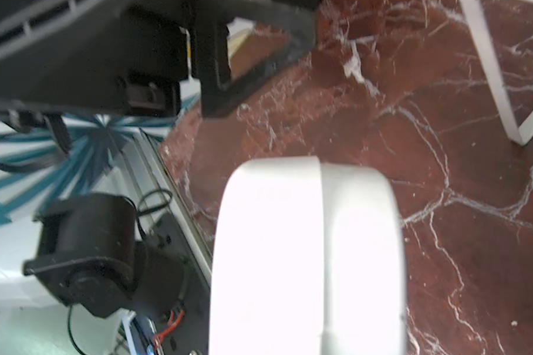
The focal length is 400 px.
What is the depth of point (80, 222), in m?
0.336
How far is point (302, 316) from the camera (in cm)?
7.4
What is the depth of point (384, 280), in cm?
7.7
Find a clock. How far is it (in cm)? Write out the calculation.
Position in the image: (307, 331)
Endpoints: (209, 336), (406, 339)
Size in the image = sqrt((406 - 209)^2 + (339 - 336)^2) = 197 px
Real size ≈ 3.8 cm
Depth = focal length * real size / size in the image = 400 * 3.8 / 197 = 7.7 cm
